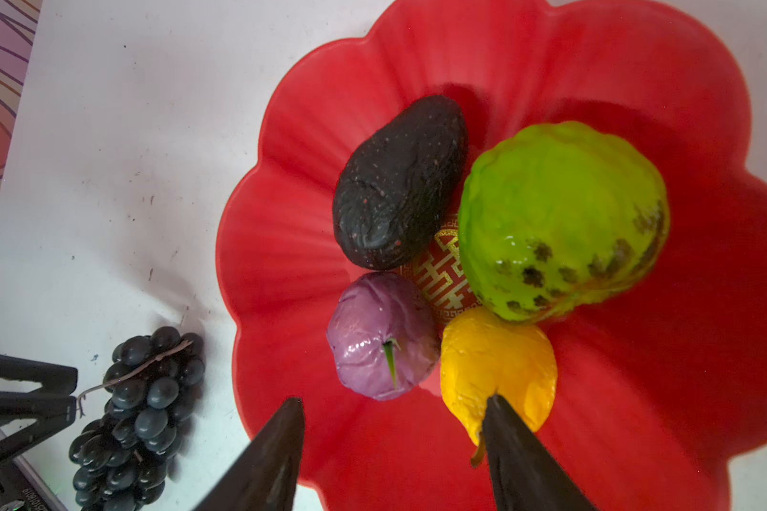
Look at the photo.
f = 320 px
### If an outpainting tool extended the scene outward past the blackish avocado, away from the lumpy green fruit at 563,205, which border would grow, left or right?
Left

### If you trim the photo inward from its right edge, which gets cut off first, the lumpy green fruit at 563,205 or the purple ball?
The lumpy green fruit

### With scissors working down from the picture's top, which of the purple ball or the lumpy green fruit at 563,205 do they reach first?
The lumpy green fruit

